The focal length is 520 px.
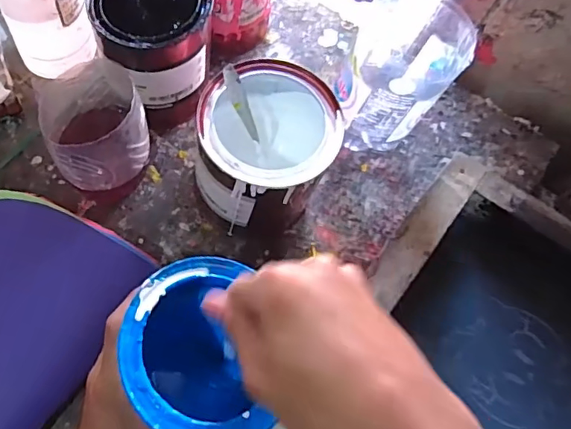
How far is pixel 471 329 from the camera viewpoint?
49.7 cm

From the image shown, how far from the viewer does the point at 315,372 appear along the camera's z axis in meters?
0.252

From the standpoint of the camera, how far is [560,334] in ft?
1.674

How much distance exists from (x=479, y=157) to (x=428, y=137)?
1.98 inches

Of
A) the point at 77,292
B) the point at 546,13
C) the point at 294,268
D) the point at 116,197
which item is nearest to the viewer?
the point at 294,268

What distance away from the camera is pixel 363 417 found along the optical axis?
0.244 m

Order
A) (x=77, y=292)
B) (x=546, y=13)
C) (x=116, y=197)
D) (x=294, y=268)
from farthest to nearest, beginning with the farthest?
(x=546, y=13) → (x=116, y=197) → (x=77, y=292) → (x=294, y=268)

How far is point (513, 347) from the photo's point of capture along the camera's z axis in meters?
0.509

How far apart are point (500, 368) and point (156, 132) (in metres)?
0.368

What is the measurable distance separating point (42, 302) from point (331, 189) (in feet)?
0.958

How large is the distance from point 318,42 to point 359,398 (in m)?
0.441

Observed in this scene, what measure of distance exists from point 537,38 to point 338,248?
316 millimetres

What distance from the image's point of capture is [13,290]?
17.07 inches

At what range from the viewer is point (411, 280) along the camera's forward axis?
1.552 ft

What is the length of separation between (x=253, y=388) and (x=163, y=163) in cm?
29.5

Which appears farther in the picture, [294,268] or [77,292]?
[77,292]

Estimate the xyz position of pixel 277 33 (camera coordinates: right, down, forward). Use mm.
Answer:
(-11, -210, 588)

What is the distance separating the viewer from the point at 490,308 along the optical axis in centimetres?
51.0

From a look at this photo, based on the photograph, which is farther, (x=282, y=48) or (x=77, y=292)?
(x=282, y=48)

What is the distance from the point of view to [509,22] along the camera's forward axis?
0.596m

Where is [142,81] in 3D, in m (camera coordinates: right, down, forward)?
(-0.131, -0.121, 0.447)

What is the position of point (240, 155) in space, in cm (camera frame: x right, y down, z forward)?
(-4.3, -5.5, 46.9)

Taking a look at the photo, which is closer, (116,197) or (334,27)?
(116,197)
